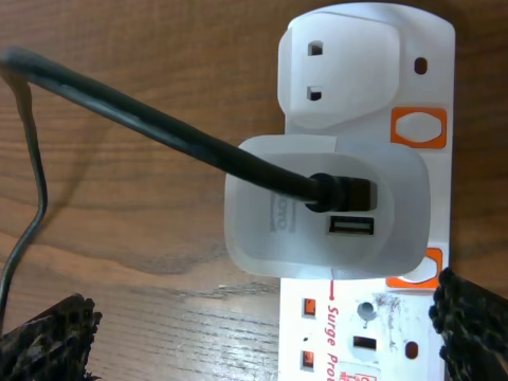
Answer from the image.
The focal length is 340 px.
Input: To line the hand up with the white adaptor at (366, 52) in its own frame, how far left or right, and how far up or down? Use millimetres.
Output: Right: 45 mm, up: 64 mm.
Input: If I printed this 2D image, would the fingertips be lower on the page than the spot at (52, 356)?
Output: No.
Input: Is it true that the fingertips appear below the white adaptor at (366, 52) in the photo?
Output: Yes.
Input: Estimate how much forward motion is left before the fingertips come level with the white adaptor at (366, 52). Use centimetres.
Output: Approx. 7.0 cm.
